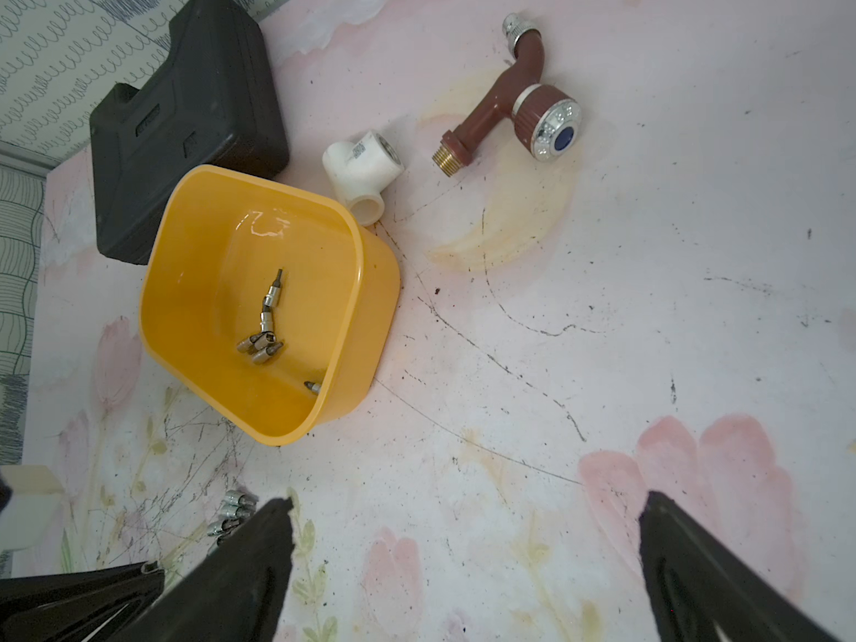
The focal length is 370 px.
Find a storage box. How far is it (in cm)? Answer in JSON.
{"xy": [378, 301], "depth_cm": 26.4}
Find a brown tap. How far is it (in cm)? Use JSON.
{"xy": [515, 106], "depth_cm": 24.1}
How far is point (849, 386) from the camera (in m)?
0.182
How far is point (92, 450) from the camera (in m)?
0.465
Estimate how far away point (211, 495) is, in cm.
36.6
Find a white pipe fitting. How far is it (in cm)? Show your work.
Pixel: (362, 175)
Edge pixels: (345, 141), (384, 205)
Size in pixels = √((384 - 345)² + (205 - 141)²) = 75 px
Real size ≈ 6.0 cm
Distance from the camera = focal length × real size / size in pixels = 370 × 6.0 / 75 = 29.6 cm
